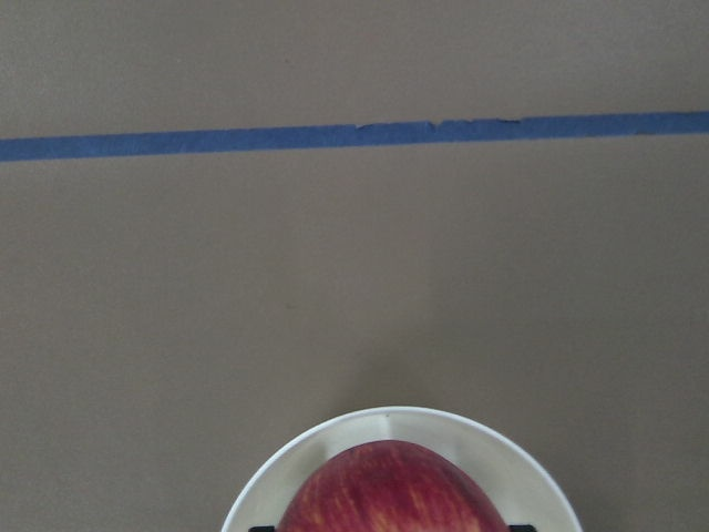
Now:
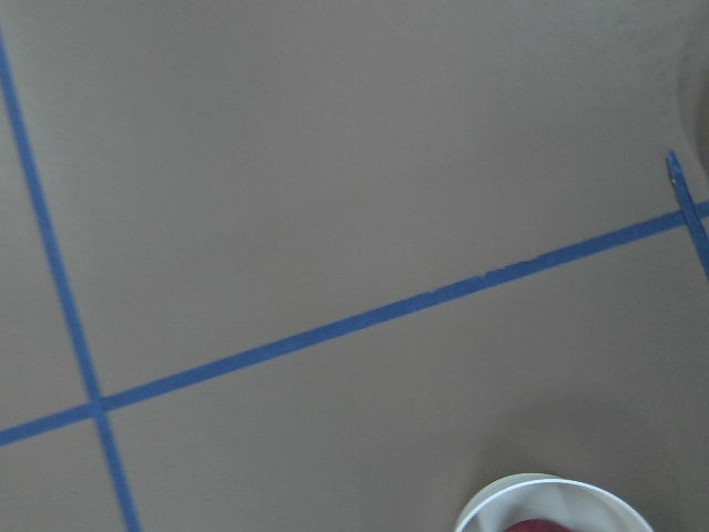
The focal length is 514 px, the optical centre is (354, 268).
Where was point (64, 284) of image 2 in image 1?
out of view
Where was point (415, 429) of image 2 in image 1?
[278, 311]
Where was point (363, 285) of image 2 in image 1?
[266, 89]
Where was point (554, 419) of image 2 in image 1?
[476, 350]
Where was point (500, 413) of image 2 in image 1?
[403, 321]
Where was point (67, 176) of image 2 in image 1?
out of view
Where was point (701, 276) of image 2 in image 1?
out of view
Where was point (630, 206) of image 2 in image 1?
[669, 87]
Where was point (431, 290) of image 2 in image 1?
[359, 124]
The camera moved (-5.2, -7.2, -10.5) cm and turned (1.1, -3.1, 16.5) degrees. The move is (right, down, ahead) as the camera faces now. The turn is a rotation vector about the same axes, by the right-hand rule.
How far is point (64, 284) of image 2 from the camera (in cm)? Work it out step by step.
Same point in image 1: out of view, so can't triangulate
Depth by eye: about 35.3 cm
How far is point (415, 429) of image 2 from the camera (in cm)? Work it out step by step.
Same point in image 1: (278, 311)
Lens distortion: small
Without the rotation = (278, 311) rotated by (-1.1, 3.1, -16.5) degrees = (322, 336)
Disparity in x = 322 - 415 = -93 px
Pixels from centre = 322 - 354 = -32 px
Depth = (focal length * move right - pixels from centre * move ahead) / disparity = (514 * (-5.2) - (-32) * (-10.5)) / (-93) = (-2672.8 - 336) / (-93) = -3008.8 / (-93) = 32.4 cm
